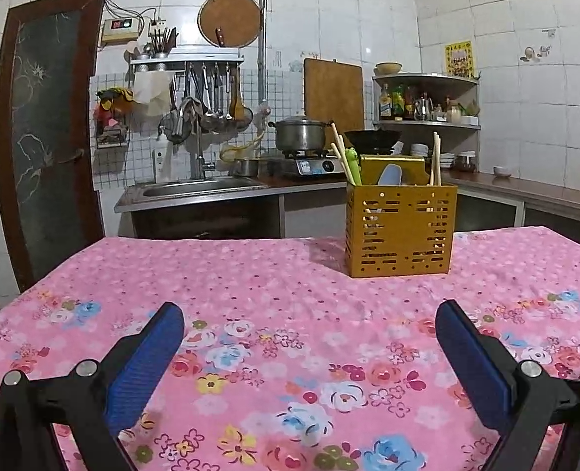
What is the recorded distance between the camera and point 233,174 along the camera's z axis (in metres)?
1.574

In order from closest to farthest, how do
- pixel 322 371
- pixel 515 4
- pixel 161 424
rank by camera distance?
pixel 161 424, pixel 322 371, pixel 515 4

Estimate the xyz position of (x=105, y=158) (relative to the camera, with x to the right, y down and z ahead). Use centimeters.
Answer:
(-95.4, -37.8, 133.6)

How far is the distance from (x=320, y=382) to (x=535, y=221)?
1.338 m

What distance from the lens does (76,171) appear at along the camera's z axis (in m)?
1.286

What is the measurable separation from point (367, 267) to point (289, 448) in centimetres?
29.0

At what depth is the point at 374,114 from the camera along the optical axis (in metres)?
1.944

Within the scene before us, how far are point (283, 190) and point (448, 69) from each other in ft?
5.651

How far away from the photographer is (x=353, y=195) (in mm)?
392

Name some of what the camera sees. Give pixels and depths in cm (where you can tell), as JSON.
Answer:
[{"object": "yellow slotted utensil holder", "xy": [400, 228], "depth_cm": 39.9}, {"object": "pink floral cloth", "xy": [283, 350], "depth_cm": 27.5}, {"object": "green-handled utensil", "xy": [351, 164], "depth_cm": 43.8}, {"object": "sink", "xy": [199, 188]}, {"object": "hanging utensil rack", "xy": [204, 101]}, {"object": "pale blue spoon", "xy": [390, 174], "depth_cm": 43.4}]

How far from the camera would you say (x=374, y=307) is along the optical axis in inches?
13.31

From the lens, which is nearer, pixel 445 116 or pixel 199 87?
pixel 199 87

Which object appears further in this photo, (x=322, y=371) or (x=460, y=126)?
(x=460, y=126)

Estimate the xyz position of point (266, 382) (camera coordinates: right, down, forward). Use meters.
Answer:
(-0.020, 0.121, 0.233)

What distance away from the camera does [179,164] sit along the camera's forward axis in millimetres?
1502

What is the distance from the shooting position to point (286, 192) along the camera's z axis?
3.793 feet

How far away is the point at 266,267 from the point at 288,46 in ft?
5.287

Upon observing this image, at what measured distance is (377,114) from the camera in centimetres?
195.0
